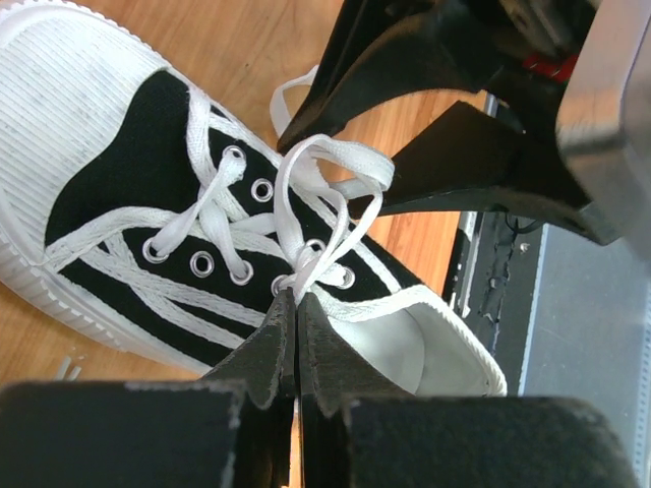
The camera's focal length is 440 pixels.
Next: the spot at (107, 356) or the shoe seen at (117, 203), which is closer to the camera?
the shoe seen at (117, 203)
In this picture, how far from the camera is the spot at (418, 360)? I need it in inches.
9.3 in
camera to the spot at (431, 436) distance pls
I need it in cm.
3.2 cm
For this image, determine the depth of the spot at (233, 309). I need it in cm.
14.7 cm
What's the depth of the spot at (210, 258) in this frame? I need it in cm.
14.6 cm
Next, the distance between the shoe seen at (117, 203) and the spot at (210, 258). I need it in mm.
34 mm
